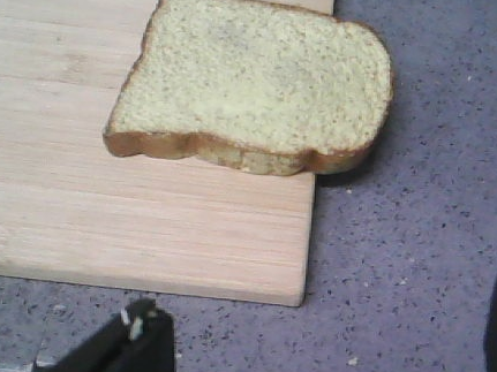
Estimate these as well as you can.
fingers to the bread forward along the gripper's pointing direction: 8 in
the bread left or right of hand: left
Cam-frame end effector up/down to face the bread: up
